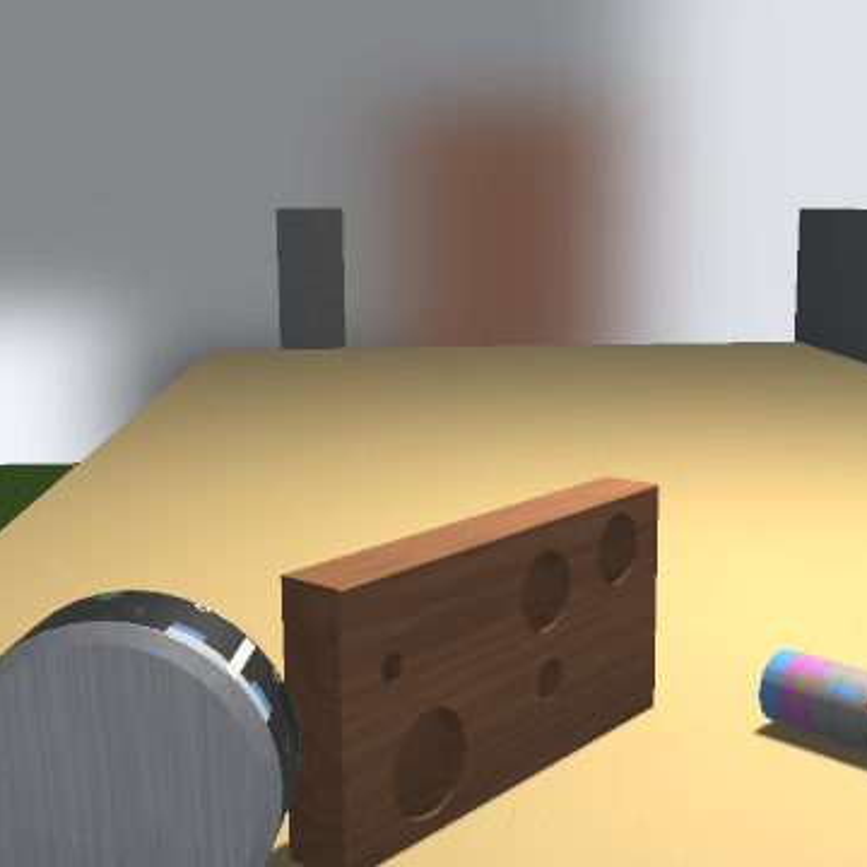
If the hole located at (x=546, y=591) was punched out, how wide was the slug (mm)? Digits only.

27

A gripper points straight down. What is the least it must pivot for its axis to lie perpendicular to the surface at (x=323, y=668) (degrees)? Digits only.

90

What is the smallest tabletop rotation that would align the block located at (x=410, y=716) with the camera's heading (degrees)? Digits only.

40

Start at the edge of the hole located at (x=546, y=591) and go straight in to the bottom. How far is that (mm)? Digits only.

7

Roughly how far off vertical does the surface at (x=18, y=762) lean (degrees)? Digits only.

0

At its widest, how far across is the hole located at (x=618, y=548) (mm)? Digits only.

25

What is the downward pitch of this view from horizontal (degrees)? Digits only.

10

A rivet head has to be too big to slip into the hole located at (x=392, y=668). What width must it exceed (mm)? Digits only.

9

